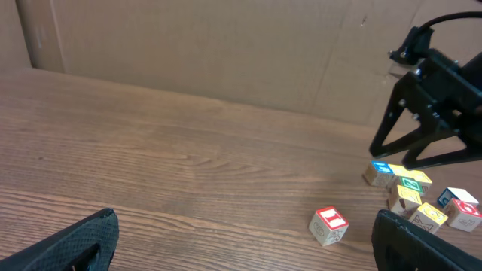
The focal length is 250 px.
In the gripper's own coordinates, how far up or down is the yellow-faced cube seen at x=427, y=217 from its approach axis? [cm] Down 16.6 centimeters
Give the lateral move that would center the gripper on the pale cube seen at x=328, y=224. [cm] Right 10.0 centimeters
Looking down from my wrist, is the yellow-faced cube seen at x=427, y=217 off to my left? No
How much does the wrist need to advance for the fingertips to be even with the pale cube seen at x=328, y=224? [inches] Approx. 5.4 inches
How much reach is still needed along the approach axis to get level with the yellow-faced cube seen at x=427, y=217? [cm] Approx. 17.0 centimeters
